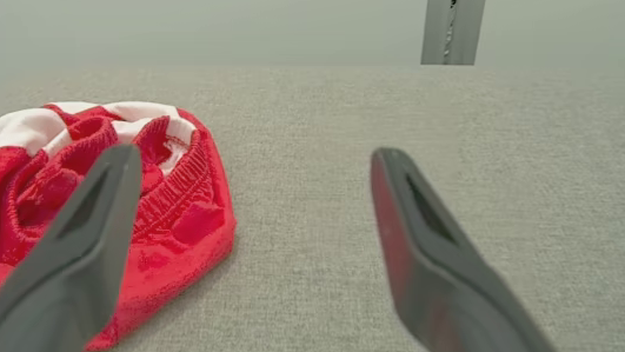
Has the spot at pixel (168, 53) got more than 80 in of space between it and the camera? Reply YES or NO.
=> NO.
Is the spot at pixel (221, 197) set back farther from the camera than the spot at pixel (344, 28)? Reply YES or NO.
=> NO.
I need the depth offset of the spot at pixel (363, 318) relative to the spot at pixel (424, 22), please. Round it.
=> Approximately -22 in.
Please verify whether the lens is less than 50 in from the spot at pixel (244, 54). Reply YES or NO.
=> YES.
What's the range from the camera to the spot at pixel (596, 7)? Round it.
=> Approximately 32 in.
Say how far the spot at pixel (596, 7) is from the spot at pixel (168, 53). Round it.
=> Approximately 24 in.
